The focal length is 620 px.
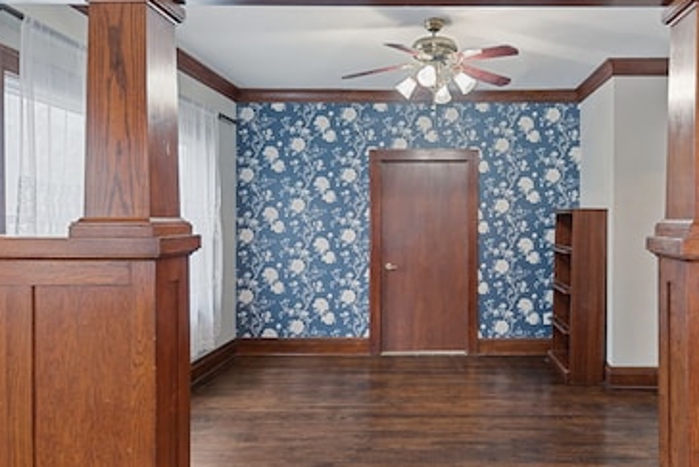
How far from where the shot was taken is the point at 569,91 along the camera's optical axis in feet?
17.8

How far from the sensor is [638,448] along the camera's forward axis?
10.8ft

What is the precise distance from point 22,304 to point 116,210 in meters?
0.37

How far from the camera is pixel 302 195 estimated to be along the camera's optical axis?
580 cm

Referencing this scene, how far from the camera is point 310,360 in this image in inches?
223

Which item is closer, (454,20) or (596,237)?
(454,20)

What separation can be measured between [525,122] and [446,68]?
2182mm

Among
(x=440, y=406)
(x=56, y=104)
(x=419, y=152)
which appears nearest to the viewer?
(x=56, y=104)

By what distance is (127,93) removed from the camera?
1.80 meters

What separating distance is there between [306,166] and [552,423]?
10.4ft

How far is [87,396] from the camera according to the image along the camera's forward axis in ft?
5.99

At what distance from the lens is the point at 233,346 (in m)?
5.78

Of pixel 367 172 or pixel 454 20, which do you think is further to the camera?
pixel 367 172

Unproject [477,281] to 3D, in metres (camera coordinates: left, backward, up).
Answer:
(-1.21, -5.68, -0.45)

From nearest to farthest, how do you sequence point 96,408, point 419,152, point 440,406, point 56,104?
point 96,408 < point 56,104 < point 440,406 < point 419,152

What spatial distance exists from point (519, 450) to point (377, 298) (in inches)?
101

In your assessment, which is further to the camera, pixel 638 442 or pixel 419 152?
pixel 419 152

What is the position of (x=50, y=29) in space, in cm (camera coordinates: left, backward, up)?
(138, -302, 95)

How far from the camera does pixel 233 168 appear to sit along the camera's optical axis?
577cm

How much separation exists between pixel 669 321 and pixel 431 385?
3.13m

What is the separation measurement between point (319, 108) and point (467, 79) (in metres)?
2.30

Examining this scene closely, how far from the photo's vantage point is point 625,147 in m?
4.47

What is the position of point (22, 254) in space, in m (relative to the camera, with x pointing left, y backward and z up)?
(0.89, -1.81, -0.05)
